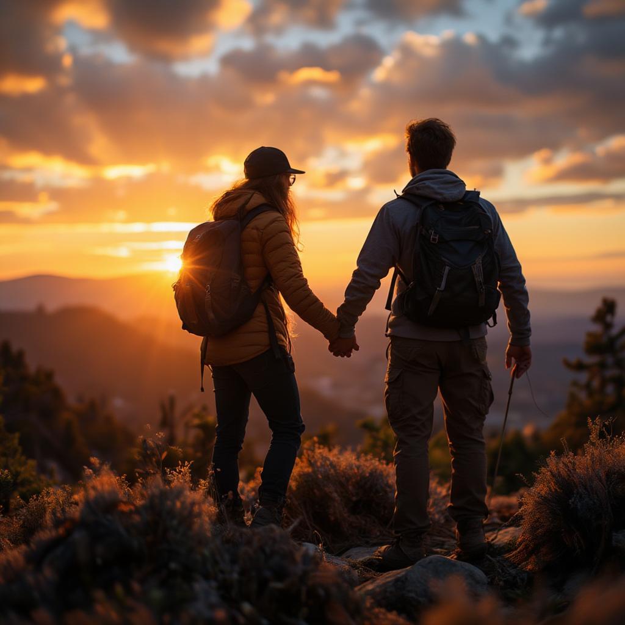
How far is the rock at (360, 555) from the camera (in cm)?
462.5
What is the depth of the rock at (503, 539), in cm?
466.0
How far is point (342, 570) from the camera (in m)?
3.545
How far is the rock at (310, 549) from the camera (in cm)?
317.6
